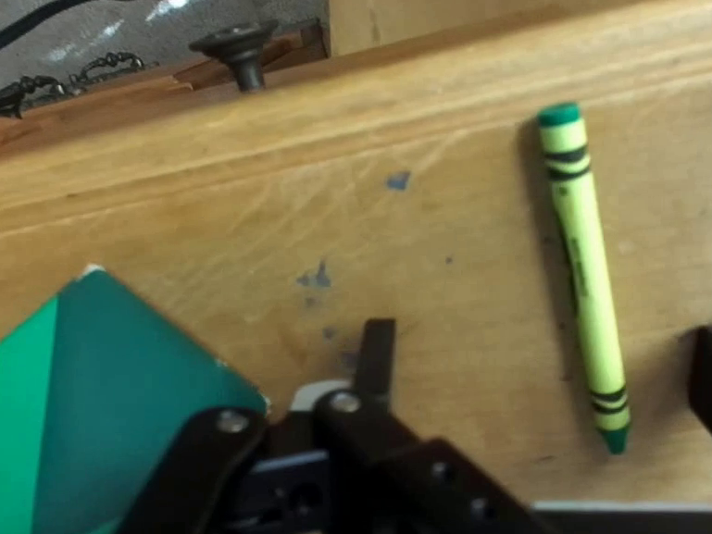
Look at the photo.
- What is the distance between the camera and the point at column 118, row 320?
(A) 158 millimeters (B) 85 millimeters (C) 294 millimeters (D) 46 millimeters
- A
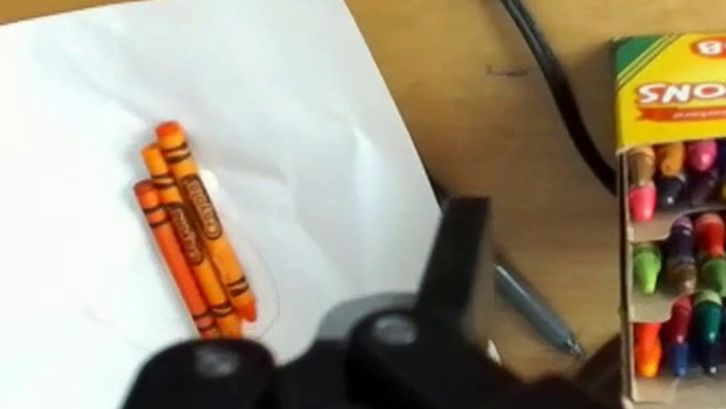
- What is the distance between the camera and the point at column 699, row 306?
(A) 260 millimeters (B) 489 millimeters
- A
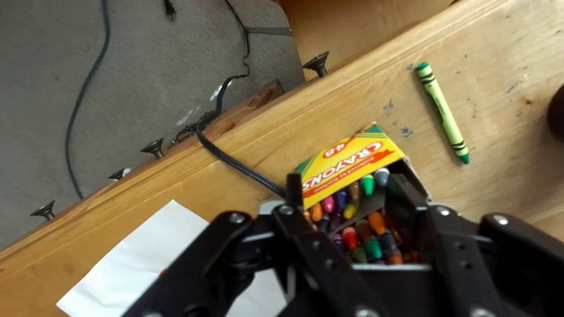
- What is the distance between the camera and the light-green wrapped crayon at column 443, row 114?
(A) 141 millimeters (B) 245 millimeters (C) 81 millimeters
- B
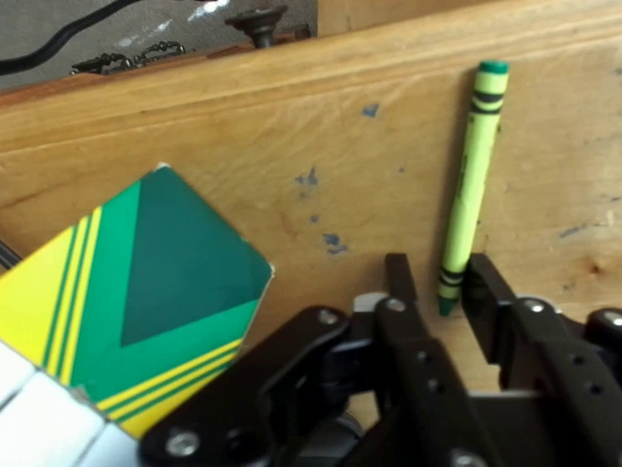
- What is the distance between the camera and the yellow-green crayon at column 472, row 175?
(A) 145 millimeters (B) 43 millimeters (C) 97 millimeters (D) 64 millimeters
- A
